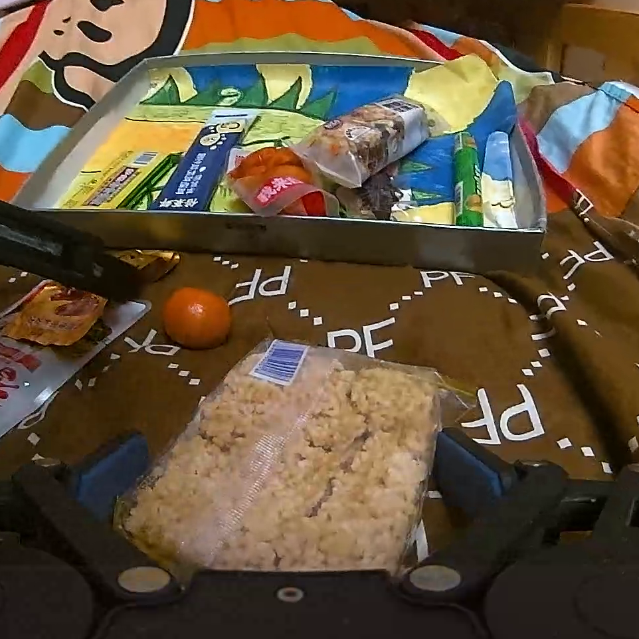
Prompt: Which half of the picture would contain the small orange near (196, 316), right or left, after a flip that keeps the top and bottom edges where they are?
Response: right

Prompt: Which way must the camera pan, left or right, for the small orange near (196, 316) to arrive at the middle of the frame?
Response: left

